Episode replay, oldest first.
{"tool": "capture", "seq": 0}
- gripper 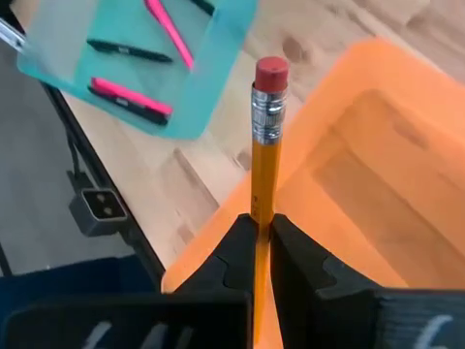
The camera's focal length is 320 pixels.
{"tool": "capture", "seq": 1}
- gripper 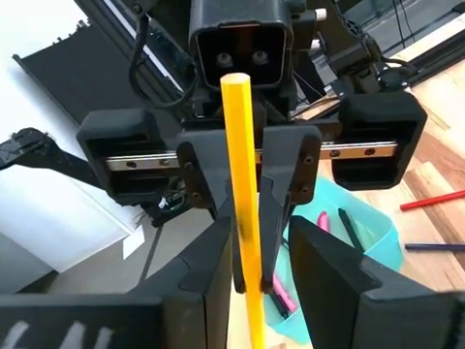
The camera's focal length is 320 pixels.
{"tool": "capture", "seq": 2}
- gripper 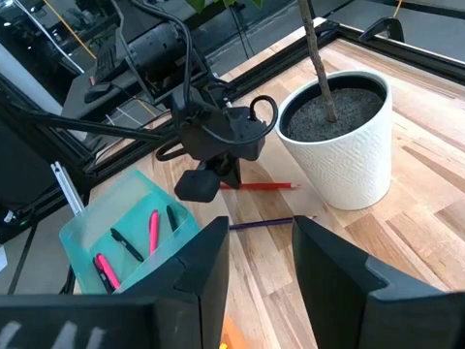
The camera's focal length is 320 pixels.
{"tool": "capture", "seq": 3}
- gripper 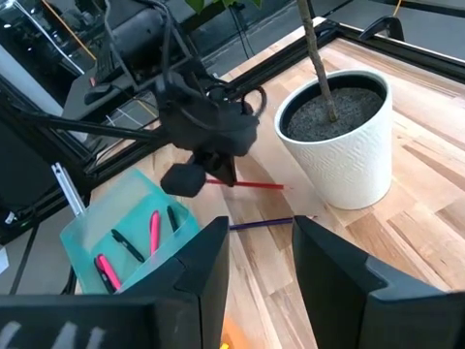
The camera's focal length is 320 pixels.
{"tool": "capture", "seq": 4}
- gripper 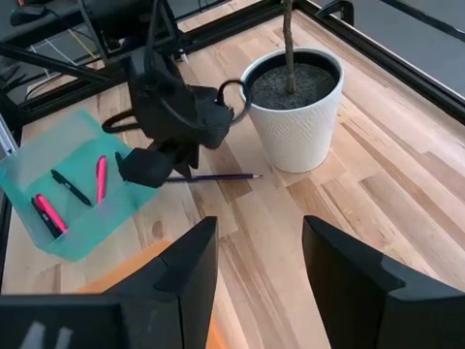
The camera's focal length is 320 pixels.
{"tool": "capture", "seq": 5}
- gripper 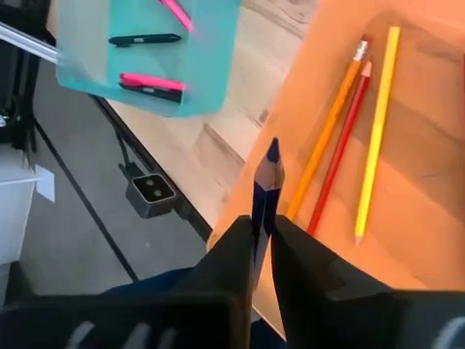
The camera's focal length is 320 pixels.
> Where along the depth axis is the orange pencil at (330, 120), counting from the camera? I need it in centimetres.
26.7 cm
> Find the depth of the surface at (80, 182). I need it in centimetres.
247.5 cm
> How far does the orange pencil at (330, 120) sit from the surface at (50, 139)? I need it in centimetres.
298.2 cm
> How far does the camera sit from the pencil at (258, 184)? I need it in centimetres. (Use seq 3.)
53.0 cm
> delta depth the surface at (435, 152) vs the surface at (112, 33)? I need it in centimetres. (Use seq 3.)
8.1 cm
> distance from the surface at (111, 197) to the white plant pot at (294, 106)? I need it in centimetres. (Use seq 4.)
28.3 cm
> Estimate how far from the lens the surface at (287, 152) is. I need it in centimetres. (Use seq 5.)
29.6 cm
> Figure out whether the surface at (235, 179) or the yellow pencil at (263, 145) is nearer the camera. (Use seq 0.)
the yellow pencil at (263, 145)
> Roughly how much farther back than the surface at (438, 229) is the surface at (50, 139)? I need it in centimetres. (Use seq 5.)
249.6 cm
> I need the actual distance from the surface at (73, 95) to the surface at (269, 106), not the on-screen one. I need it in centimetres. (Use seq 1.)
343.8 cm
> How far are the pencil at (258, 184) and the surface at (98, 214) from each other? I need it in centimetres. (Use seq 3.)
32.8 cm
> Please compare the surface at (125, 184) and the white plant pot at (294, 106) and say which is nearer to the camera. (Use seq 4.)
the white plant pot at (294, 106)
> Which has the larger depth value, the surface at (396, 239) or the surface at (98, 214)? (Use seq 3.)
the surface at (98, 214)
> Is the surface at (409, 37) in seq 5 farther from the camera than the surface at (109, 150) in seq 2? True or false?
false
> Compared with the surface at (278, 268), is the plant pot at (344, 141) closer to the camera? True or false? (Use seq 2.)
true
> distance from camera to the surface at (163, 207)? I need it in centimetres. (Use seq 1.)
87.9 cm
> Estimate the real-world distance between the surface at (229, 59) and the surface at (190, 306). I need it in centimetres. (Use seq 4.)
71.2 cm
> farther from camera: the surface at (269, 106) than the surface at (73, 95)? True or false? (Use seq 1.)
false
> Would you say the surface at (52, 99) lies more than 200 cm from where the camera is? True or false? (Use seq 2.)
true
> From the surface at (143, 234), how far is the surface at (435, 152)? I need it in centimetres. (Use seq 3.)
48.6 cm
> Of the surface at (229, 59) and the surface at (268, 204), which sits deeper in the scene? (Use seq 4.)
the surface at (229, 59)
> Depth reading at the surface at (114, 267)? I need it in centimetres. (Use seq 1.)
308.7 cm
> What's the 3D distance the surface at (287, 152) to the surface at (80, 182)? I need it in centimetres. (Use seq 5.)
251.4 cm
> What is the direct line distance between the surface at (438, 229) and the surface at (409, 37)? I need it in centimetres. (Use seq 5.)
14.3 cm
